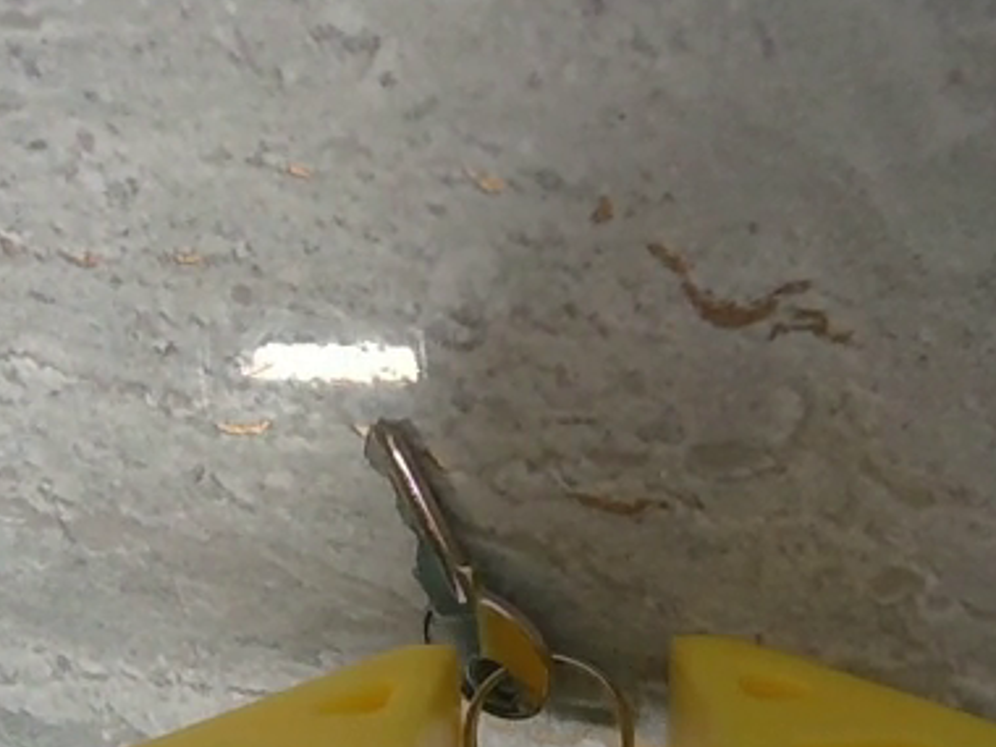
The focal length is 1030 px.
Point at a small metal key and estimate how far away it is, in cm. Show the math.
Location: (473, 619)
Edge pixels: (364, 448), (532, 715)
Apparent span = sqrt((532 - 364)**2 + (715 - 448)**2) = 315 px
Physical span ~ 2.9 cm
Depth = focal length * physical span / apparent span = 1030 * 2.9 / 315 = 9.5 cm
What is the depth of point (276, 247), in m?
0.086
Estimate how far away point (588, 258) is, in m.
0.079
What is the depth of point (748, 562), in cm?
8.6
